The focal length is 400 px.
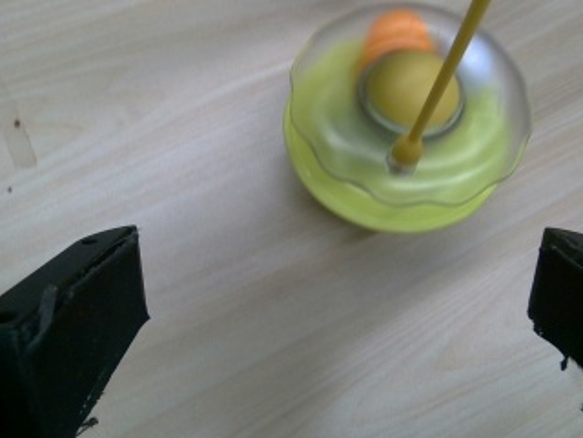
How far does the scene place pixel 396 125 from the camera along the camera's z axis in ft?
0.43

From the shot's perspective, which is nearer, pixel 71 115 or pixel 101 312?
pixel 101 312

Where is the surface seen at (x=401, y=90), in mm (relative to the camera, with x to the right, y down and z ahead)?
(37, -44, 133)

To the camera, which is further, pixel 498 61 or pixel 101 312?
pixel 498 61

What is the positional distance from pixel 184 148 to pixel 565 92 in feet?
0.66

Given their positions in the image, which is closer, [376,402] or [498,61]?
[498,61]

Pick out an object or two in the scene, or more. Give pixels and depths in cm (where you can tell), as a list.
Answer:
- pale wooden table (188, 117): 19.1 cm
- clear wavy dome (337, 141)
- orange ball (394, 31): 14.6 cm
- yellow ball (403, 86): 13.3 cm
- thin yellow wand (447, 70)

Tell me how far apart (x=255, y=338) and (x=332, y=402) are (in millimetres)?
41

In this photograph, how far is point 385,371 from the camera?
0.17 metres

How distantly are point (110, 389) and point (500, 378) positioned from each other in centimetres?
16.4

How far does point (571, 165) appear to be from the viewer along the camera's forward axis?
19.7cm

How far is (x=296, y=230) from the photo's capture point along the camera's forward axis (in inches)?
7.10

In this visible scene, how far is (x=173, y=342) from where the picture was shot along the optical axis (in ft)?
0.54

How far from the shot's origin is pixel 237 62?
200 mm

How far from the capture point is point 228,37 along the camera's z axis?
203 mm

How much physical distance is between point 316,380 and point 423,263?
0.07 m

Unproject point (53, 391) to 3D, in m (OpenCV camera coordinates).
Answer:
(-0.038, 0.027, 0.063)

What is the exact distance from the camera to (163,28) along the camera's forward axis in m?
0.20
